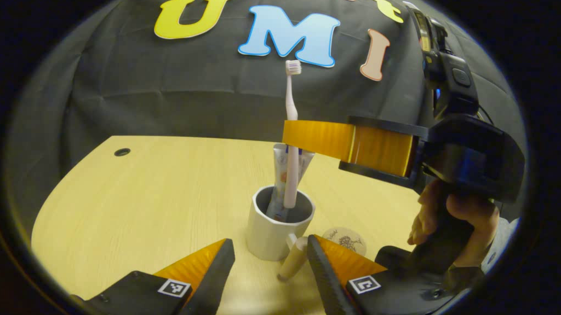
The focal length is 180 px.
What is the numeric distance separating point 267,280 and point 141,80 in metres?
0.771

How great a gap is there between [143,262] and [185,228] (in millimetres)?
104

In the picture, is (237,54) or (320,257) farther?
(237,54)

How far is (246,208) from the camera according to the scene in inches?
12.85

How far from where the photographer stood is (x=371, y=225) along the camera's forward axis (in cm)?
34.9

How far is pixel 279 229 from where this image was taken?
0.614 ft

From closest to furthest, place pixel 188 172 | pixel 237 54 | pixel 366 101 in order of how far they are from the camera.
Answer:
pixel 188 172 → pixel 237 54 → pixel 366 101

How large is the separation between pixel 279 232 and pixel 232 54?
0.626m

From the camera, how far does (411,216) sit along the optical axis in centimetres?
40.7

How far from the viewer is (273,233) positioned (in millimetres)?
190

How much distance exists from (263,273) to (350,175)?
1.528ft

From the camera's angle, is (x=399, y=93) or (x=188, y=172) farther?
(x=399, y=93)

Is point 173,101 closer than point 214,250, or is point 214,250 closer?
point 214,250

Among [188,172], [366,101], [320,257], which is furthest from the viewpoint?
[366,101]

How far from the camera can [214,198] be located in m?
0.329

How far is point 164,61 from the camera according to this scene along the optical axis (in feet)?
1.434

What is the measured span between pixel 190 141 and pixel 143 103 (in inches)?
10.88

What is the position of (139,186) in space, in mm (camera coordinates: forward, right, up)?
(289, -307, -67)

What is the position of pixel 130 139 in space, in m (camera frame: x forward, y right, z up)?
(0.483, -0.566, 0.095)

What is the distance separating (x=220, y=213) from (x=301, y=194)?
158mm

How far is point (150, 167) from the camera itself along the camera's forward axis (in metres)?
0.366

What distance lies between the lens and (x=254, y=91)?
0.591m

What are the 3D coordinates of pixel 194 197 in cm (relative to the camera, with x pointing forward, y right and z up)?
(31.3, -17.3, -9.0)
